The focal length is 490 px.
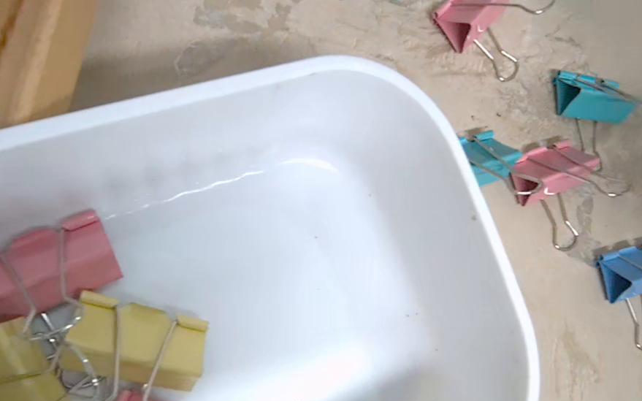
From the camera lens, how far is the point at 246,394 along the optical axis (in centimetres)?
20.4

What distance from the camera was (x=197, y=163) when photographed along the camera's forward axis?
0.208 meters

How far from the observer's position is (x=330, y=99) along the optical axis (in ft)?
0.665

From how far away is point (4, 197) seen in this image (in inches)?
6.60

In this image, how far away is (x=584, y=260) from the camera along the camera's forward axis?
0.292m

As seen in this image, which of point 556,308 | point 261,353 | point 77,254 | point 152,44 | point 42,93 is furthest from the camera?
point 556,308

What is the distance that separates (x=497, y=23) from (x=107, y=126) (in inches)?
9.81

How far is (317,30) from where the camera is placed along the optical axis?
0.268 m

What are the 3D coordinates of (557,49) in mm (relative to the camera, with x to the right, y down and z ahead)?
(153, -90, 329)

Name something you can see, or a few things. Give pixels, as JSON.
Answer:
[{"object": "storage box", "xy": [484, 200]}]

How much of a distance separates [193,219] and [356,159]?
8.1 centimetres

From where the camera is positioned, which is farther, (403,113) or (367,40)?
(367,40)

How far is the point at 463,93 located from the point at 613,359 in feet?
0.564

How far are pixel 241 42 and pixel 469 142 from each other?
0.435 feet

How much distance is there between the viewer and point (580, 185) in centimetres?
30.5

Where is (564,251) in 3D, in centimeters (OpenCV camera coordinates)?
(14.4, 2.9, 28.8)

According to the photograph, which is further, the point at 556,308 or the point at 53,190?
the point at 556,308

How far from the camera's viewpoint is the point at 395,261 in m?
0.240
